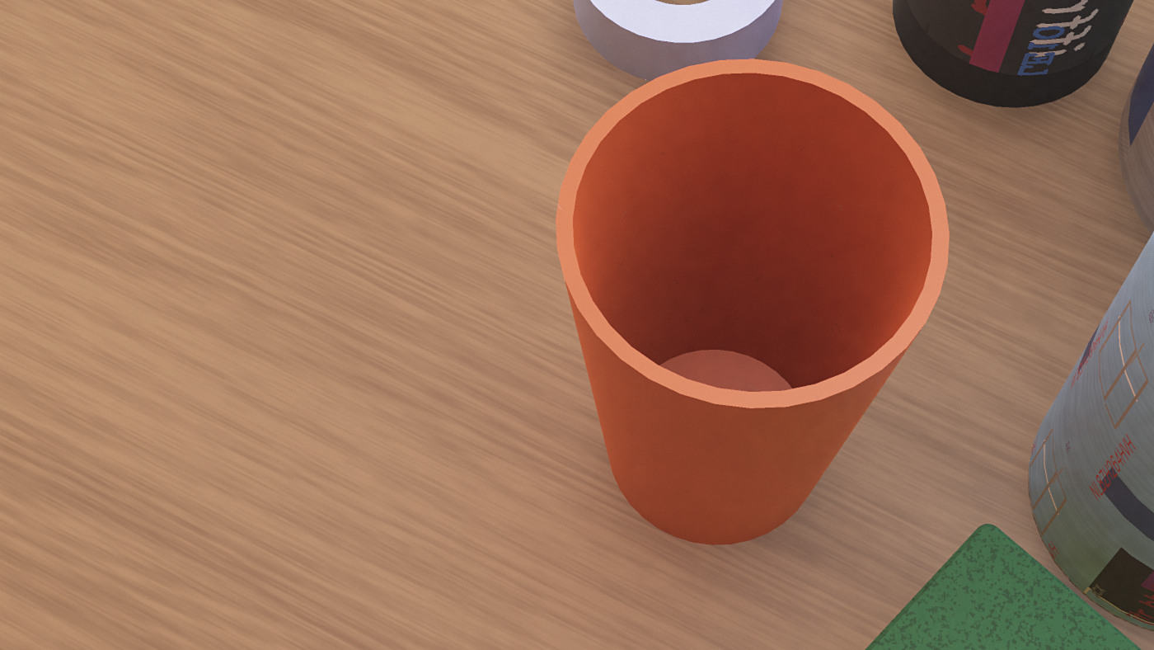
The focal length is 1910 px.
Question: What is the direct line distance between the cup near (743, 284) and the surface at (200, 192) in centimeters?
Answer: 13.9

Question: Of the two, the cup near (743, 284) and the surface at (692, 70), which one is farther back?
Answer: cup near (743, 284)

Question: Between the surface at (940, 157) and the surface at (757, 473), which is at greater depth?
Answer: surface at (940, 157)

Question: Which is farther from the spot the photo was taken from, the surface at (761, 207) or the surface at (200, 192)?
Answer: surface at (200, 192)

